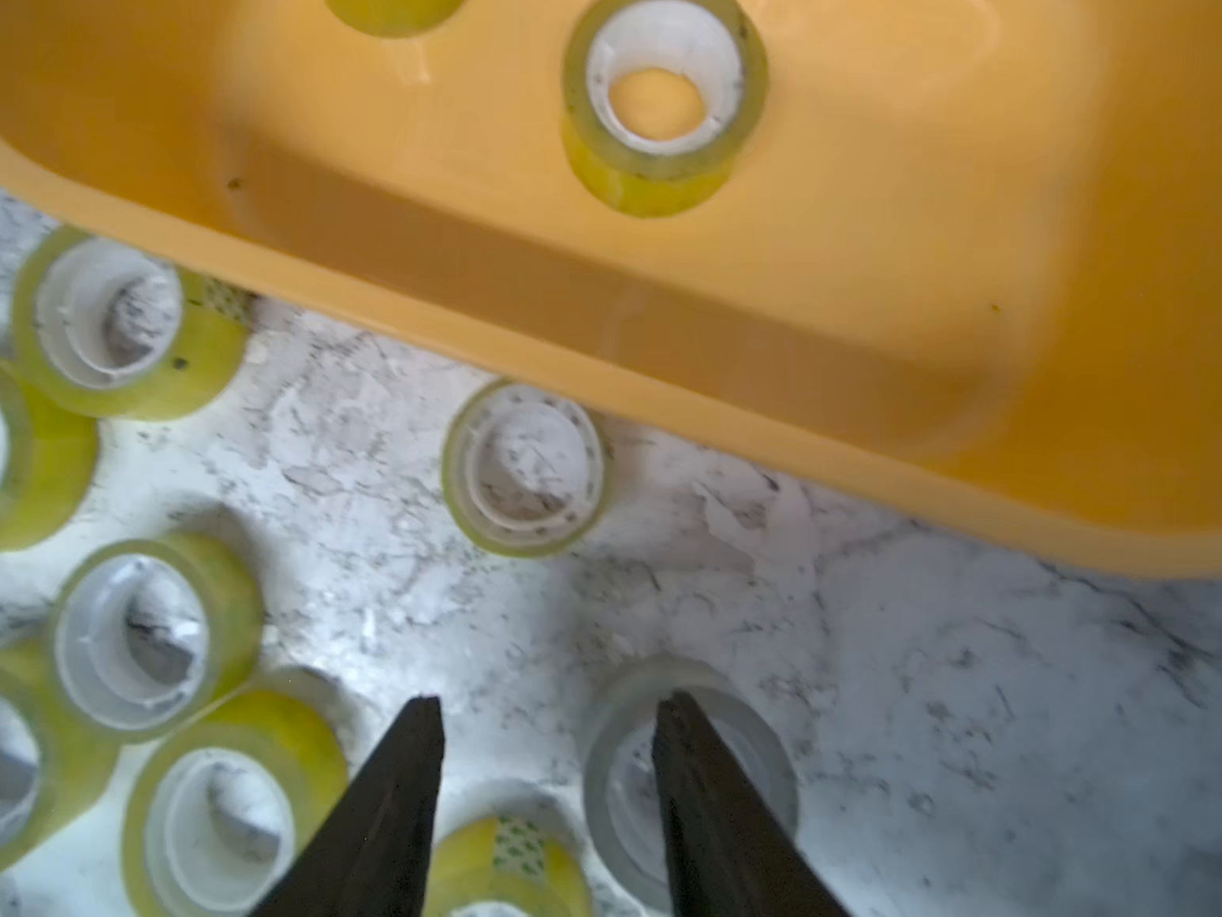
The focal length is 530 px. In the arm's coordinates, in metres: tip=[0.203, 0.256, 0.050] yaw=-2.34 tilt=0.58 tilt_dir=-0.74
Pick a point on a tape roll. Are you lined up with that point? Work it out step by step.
Tape roll: pixel (661, 21)
Spot straight below the gripper: (560, 666)
Error right in the picture: about 0.024 m
Error up in the picture: about 0.147 m
Picture right, in the arm's axes = (cos(yaw), sin(yaw)) = (cos(-2.34), sin(-2.34)) = (-0.696, -0.718)
Picture up, in the arm's axes = (-sin(yaw), cos(yaw)) = (0.718, -0.696)
Move = error right * picture right + error up * picture up = 0.024 * (-0.696, -0.718) + 0.147 * (0.718, -0.696) = (0.089, -0.120) m
Goal = tip + move = (0.203, 0.256) + (0.089, -0.120) = (0.292, 0.136) m
Length of the move = sqrt(0.089^2 + (-0.120)^2) = 0.149 m
Lined up (within 0.02 m)? 0.149 >= 0.02, so no
